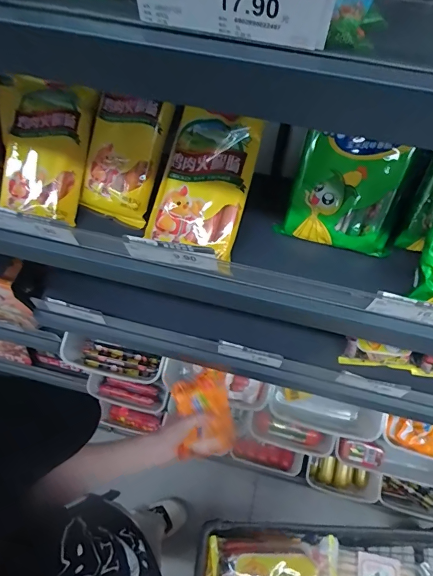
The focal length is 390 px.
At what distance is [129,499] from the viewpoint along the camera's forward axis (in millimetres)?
1150

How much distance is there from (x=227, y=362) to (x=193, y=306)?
0.119 m

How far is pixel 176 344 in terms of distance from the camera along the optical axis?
63.1cm

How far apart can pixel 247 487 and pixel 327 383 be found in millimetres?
801

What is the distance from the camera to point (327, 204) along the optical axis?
0.432 metres

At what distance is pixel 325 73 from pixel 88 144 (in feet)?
1.032

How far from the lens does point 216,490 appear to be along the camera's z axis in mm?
1234

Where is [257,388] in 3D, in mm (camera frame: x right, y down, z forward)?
(82, 201, 768)

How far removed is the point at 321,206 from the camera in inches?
17.07

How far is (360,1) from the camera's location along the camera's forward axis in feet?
0.671

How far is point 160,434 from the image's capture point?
58.6 centimetres

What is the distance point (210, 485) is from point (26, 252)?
1.040 m

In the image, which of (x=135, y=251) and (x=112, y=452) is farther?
(x=112, y=452)

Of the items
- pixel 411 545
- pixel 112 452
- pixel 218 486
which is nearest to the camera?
pixel 112 452

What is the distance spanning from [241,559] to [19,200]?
61.5cm

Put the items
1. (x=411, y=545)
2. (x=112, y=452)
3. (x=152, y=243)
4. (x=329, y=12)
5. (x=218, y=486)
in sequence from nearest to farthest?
1. (x=329, y=12)
2. (x=152, y=243)
3. (x=112, y=452)
4. (x=411, y=545)
5. (x=218, y=486)

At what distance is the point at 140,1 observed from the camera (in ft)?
0.708

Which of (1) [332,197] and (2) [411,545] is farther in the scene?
(2) [411,545]

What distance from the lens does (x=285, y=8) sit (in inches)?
7.86

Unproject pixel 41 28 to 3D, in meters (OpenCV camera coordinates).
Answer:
(-0.099, -0.147, 0.223)

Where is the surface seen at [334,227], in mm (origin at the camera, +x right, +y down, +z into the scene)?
(133, -68, 439)

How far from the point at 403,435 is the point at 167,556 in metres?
0.868

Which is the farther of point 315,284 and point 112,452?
point 112,452
